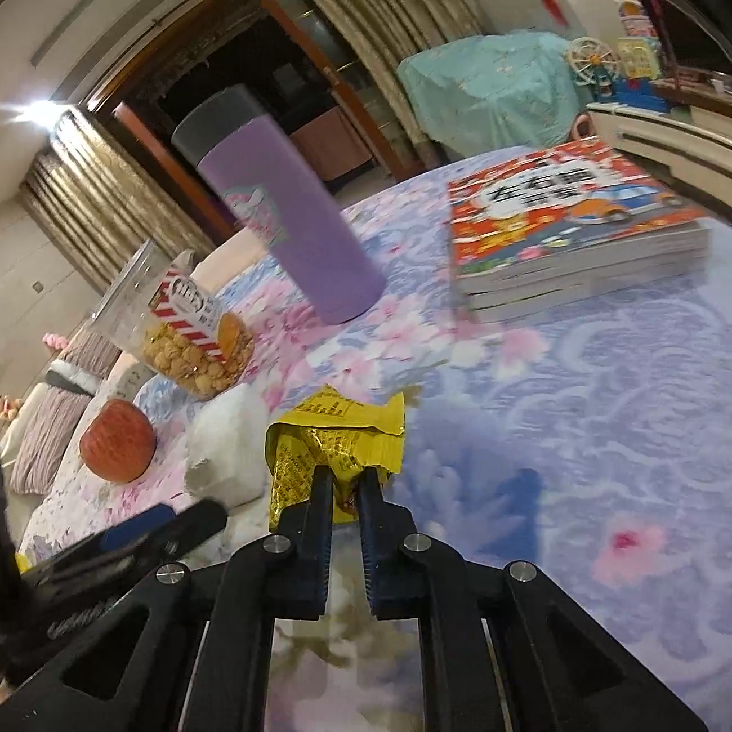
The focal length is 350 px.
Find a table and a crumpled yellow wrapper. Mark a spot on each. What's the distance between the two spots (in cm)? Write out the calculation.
Table: at (615, 428), depth ~ 10.3 cm
Crumpled yellow wrapper: at (334, 445), depth ~ 12.0 cm
Offset across the image ~ 11.0 cm
Depth offset = 12.0 - 10.3 = 1.7 cm
Straight-line distance = sqrt(offset across the image**2 + depth offset**2) = sqrt(11.0**2 + 1.7**2) = 11.1 cm
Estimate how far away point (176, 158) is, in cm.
199.6
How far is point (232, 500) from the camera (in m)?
0.186
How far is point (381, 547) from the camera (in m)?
0.077
